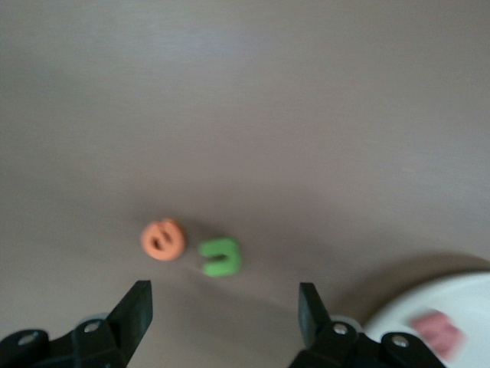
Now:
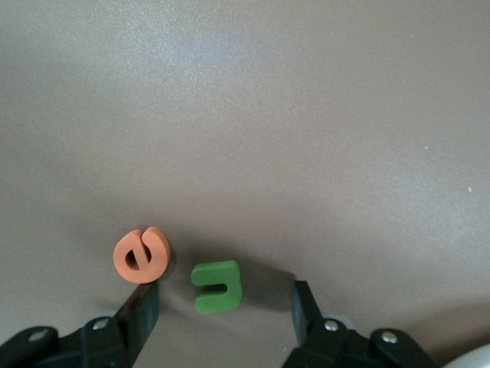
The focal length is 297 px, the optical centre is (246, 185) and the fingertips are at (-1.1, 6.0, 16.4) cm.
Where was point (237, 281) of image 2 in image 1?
[238, 253]
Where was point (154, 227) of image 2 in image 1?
[171, 218]
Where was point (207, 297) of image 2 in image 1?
[213, 265]
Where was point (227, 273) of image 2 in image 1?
[228, 247]
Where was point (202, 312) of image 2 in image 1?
[211, 275]
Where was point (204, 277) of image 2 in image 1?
[210, 251]
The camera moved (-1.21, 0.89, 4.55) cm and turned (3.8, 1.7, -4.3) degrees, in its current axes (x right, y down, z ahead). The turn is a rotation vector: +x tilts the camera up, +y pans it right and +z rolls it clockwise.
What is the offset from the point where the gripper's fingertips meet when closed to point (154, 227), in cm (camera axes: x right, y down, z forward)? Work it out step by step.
Same point in image 1: (171, 218)
Lens distortion: small
Without the rotation = (171, 218) rotated by (-3.8, -1.7, 4.3) degrees = (158, 232)
Disparity in y = 232 − 227 = 5 px, too small to triangulate
Depth ≈ 14.8 cm
Right of the camera = (x − centre x) × depth / focal length = (154 − 246) × 14.8 / 297 = -4.6 cm
Down from the camera = (y − centre y) × depth / focal length = (227 − 185) × 14.8 / 297 = 2.1 cm
Offset = (right, down, depth) − fingertips = (-4.6, 2.1, 14.8) − (-1.1, 6.0, 16.4) = (-3.5, -3.9, -1.6) cm
Between the fingers? no
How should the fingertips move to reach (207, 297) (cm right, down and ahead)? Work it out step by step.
Same point in image 1: (213, 265)
Lens distortion: small, but the shift is too small to rely on once the turn is undone
Depth ≈ 14.6 cm
Right of the camera = (x − centre x) × depth / focal length = (207 − 246) × 14.6 / 297 = -1.9 cm
Down from the camera = (y − centre y) × depth / focal length = (297 − 185) × 14.6 / 297 = 5.5 cm
Offset = (right, down, depth) − fingertips = (-1.9, 5.5, 14.6) − (-1.1, 6.0, 16.4) = (-0.8, -0.5, -1.8) cm
Between the fingers? yes
